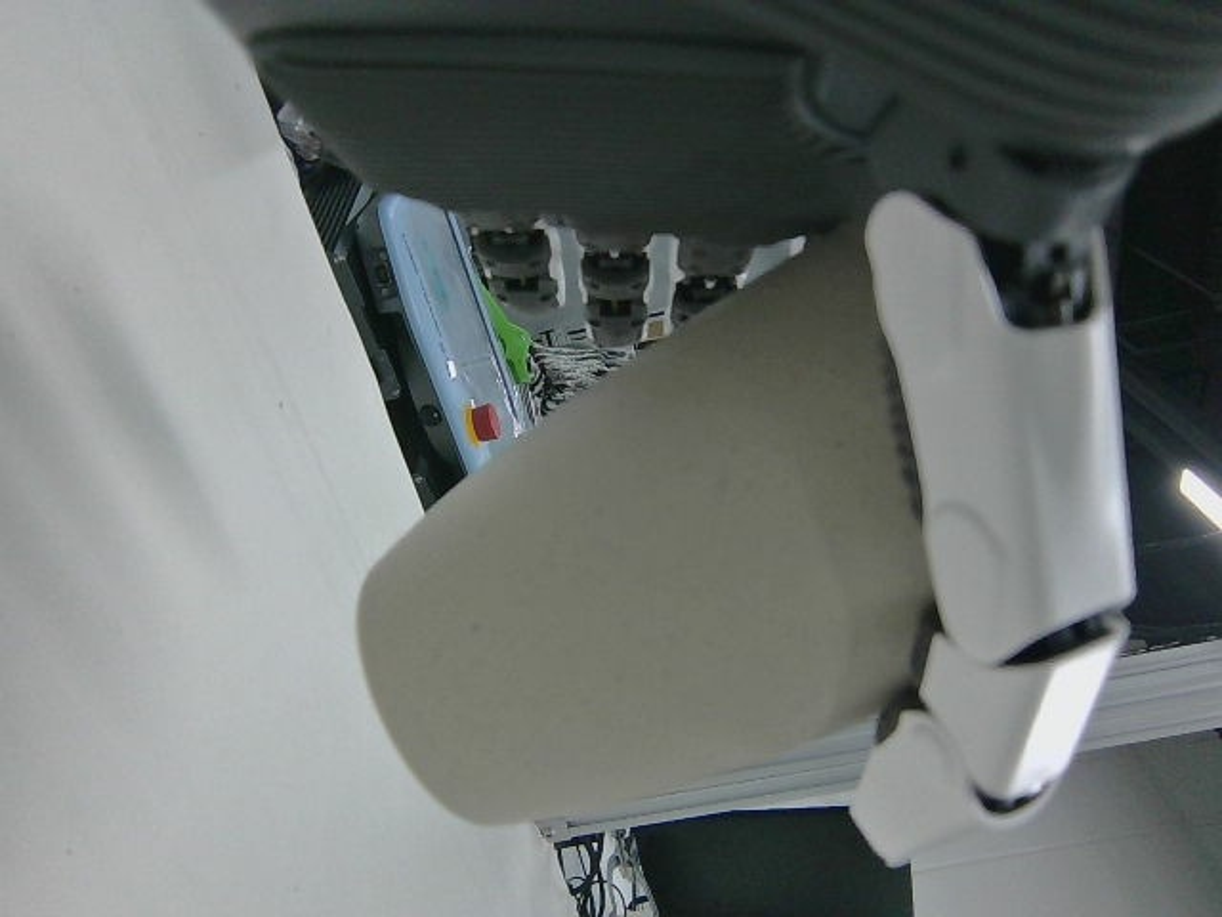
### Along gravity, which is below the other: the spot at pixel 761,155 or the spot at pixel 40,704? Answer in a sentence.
Of the spot at pixel 761,155 and the spot at pixel 40,704, the spot at pixel 40,704 is lower.

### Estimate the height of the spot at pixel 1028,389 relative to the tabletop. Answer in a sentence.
Relative to the tabletop, the height of the spot at pixel 1028,389 is 0.208 m.

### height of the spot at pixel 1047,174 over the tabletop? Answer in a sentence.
Relative to the tabletop, the height of the spot at pixel 1047,174 is 0.210 m.

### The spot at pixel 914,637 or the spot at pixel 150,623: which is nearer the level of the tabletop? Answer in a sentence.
The one that's lower is the spot at pixel 150,623.

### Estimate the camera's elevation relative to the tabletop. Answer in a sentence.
The camera is 0.180 m above the tabletop.

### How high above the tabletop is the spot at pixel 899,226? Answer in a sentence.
Relative to the tabletop, the height of the spot at pixel 899,226 is 0.202 m.

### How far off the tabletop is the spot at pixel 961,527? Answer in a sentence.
Relative to the tabletop, the height of the spot at pixel 961,527 is 0.204 m.

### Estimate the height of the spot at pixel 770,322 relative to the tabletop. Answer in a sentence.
The spot at pixel 770,322 is 0.193 m above the tabletop.

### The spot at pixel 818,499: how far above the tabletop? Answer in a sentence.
Relative to the tabletop, the height of the spot at pixel 818,499 is 0.194 m.

